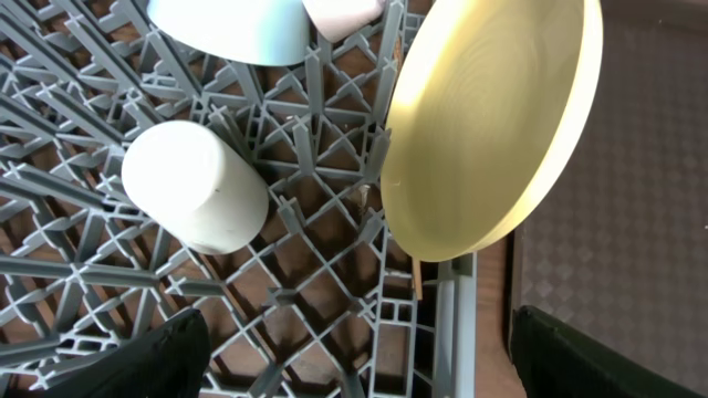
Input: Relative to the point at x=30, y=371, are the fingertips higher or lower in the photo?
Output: higher
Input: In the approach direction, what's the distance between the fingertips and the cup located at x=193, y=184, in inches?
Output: 4.3 inches
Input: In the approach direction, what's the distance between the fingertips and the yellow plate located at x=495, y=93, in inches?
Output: 5.7 inches
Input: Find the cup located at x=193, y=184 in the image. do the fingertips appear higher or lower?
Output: lower
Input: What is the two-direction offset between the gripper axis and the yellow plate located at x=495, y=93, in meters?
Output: 0.081 meters to the right; 0.036 meters up
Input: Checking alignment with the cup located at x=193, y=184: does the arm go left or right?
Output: left
